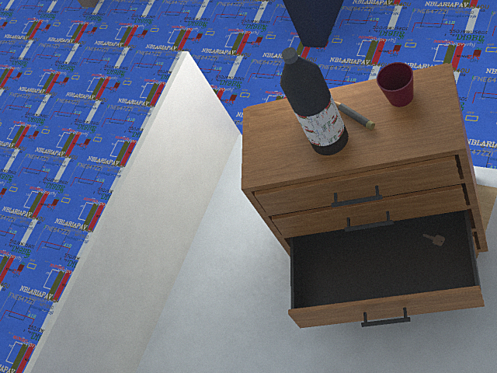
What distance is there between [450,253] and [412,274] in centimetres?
10.8

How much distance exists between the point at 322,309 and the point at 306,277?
0.185 metres

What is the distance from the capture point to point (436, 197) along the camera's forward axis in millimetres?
1723

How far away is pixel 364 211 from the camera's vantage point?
1.784 m

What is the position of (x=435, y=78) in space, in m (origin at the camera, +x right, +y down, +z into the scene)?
(0.427, -0.246, 1.691)

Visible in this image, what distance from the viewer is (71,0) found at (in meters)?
4.437

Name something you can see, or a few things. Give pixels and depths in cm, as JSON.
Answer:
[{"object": "marker", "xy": [355, 116], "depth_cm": 169.6}, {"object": "bottle", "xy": [313, 103], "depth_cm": 153.2}]

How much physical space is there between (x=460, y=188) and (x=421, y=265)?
0.269m

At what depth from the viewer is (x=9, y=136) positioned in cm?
400.7

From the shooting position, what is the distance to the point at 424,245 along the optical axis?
189.3cm

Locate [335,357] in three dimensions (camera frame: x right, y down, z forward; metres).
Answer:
(0.234, 0.456, 1.980)

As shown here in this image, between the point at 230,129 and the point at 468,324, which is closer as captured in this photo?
the point at 468,324

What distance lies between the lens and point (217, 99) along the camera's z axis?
234.1 centimetres

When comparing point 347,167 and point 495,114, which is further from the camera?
point 495,114

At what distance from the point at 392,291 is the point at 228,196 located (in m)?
0.709

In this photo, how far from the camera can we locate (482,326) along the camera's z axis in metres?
1.882

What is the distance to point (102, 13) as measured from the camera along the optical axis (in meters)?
4.264

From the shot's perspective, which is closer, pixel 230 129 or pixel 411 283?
pixel 411 283
